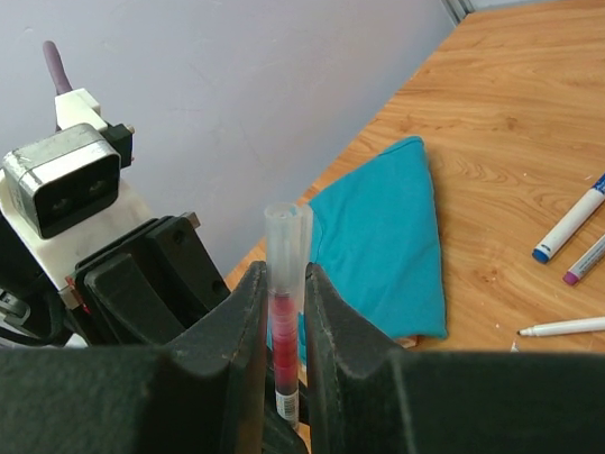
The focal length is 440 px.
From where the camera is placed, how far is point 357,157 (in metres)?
0.74

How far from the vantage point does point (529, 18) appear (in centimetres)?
66.8

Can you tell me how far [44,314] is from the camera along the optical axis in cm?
30.0

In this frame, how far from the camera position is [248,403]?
75 mm

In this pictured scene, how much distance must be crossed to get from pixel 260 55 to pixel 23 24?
35.4 centimetres

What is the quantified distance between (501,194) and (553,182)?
53 mm

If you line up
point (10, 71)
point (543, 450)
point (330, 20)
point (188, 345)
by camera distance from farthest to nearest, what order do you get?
point (330, 20) → point (10, 71) → point (188, 345) → point (543, 450)

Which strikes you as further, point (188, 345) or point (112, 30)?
point (112, 30)

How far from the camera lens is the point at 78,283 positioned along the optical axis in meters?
0.19

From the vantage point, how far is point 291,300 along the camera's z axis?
144 millimetres

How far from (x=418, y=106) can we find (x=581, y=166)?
0.32 metres

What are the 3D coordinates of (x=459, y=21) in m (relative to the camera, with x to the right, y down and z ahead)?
(0.312, -0.407, 0.858)

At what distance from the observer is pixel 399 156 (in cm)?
59.1

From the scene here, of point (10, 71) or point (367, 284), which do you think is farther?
point (10, 71)

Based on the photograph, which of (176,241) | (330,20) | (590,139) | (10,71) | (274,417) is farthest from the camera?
(330,20)

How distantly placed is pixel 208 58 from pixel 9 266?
1.809 feet

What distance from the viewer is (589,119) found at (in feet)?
1.54

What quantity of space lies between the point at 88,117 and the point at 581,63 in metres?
0.57

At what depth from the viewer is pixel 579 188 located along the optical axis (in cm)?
42.6

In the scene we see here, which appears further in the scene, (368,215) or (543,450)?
(368,215)

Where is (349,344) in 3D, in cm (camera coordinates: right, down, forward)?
(0.9, 2.2, 8.2)

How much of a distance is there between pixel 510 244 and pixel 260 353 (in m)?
0.40

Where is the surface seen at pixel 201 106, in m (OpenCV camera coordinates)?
(-0.170, -0.203, 0.723)
